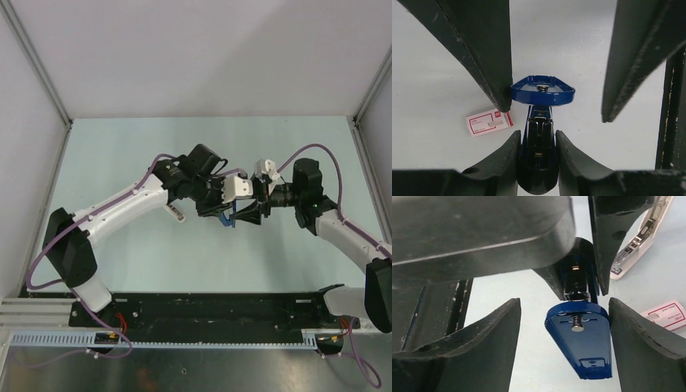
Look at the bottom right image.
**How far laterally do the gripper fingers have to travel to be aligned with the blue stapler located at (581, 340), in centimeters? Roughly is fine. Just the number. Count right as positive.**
1

